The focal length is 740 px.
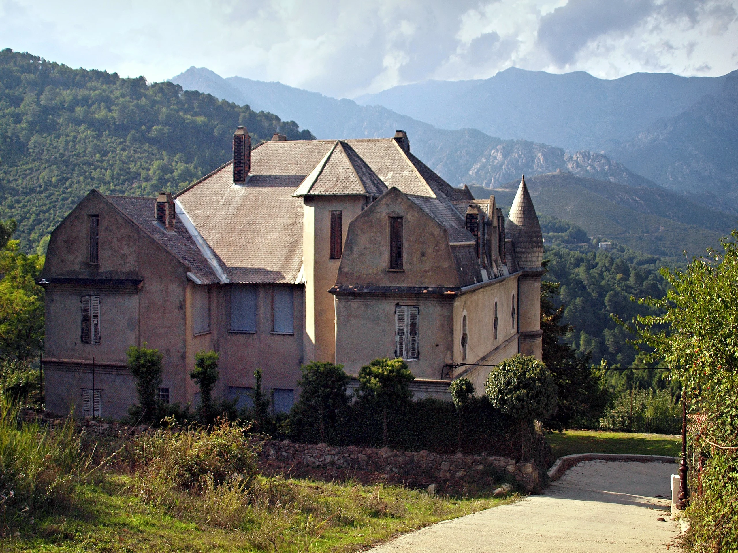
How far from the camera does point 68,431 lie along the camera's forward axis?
18922 millimetres

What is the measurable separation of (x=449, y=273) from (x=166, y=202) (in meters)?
14.3

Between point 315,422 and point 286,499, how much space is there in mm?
7778

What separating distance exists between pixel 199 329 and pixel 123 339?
10.7ft

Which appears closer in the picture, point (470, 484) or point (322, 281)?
point (470, 484)

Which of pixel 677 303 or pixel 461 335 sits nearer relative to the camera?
pixel 677 303

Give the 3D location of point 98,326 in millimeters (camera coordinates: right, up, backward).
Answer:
(-11871, -2205, -32562)

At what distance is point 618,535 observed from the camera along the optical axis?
17.8 meters

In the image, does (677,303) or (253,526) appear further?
(677,303)

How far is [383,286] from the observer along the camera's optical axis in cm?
2867

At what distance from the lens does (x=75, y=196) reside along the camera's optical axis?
74.6 m

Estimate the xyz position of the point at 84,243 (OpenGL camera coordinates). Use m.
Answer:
(-12.55, 1.45, -32.72)

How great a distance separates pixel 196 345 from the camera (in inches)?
1280

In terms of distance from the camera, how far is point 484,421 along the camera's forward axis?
82.7 ft

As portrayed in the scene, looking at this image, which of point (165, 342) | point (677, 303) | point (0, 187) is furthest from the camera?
point (0, 187)

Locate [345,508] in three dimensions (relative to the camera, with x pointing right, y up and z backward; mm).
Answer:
(-621, -6068, -19391)

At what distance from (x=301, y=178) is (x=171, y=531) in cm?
2481

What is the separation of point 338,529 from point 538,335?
2656cm

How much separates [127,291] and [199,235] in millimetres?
5293

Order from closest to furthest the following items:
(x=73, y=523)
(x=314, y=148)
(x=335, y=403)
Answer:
(x=73, y=523)
(x=335, y=403)
(x=314, y=148)

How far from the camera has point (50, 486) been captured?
14.9m

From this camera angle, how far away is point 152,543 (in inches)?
563

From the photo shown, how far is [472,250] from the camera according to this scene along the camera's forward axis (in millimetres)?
31219
